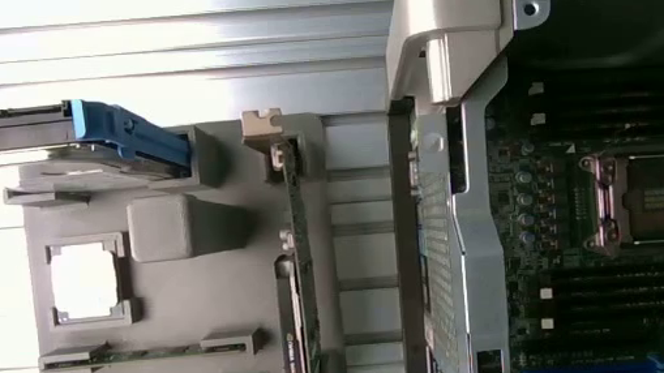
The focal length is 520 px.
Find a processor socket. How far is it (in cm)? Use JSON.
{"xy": [656, 188], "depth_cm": 35.1}
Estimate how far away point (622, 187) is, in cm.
34.9
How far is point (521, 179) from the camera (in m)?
0.346
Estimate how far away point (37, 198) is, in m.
0.325
